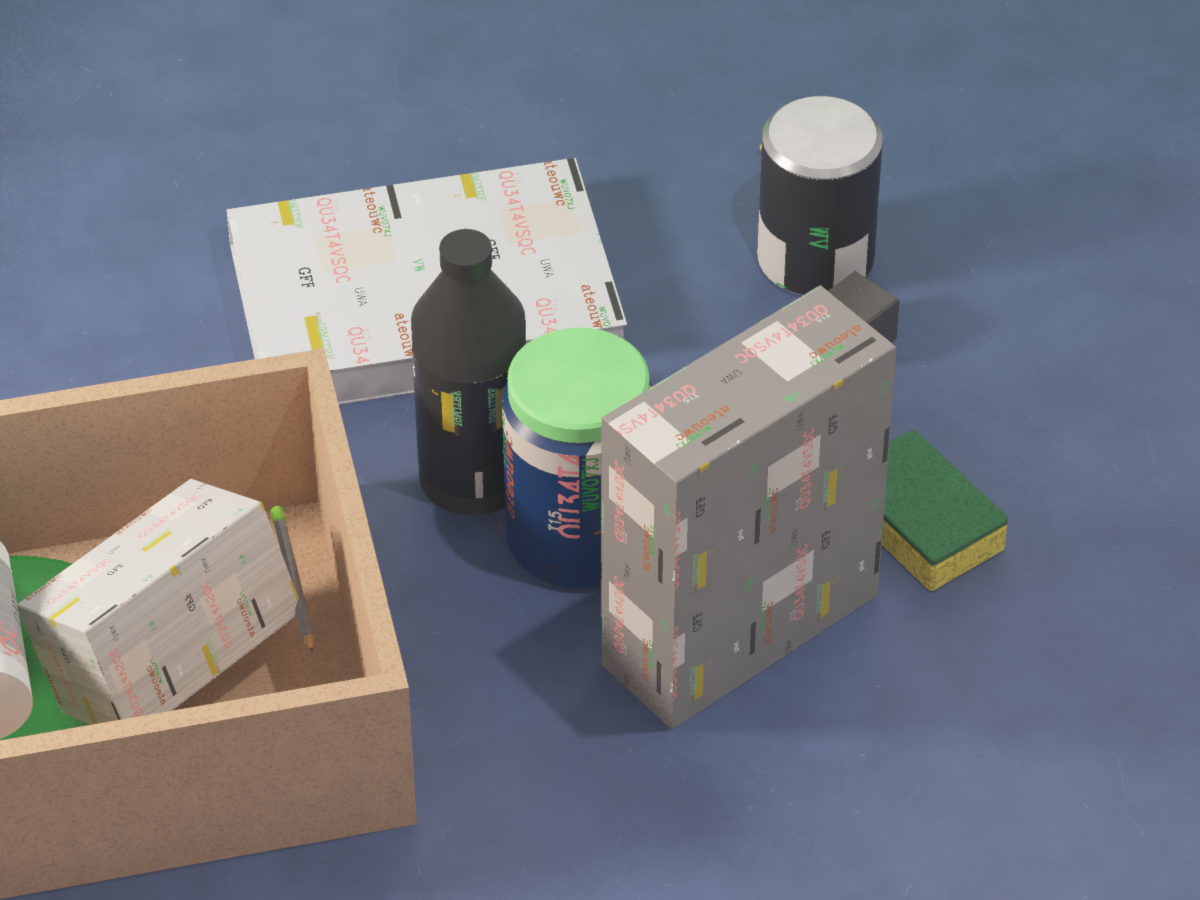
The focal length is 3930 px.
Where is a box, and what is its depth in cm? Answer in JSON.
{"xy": [161, 606], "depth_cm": 216.6}
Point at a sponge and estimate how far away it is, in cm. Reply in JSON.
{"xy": [936, 514], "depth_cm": 230.8}
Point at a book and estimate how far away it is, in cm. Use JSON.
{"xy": [388, 257], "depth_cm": 245.2}
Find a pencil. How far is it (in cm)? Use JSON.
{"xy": [294, 575], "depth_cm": 224.4}
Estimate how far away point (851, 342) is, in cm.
215.1
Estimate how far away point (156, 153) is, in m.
2.56
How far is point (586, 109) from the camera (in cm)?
259.1
